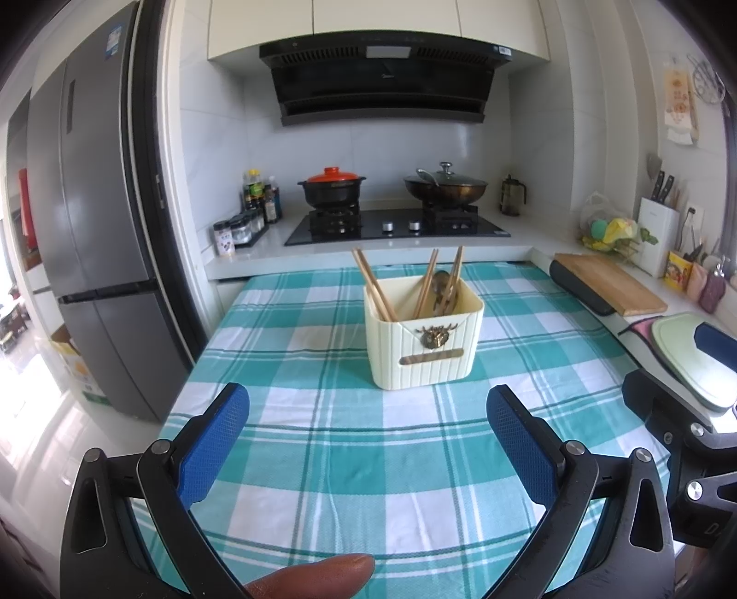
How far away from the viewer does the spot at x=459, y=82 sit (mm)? 847 mm
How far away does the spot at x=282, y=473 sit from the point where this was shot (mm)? 297 mm
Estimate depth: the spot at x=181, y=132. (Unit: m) 0.574 m
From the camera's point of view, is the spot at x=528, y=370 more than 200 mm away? Yes
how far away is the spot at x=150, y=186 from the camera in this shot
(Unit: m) 0.565 m
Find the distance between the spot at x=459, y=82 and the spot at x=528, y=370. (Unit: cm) 110.4 cm
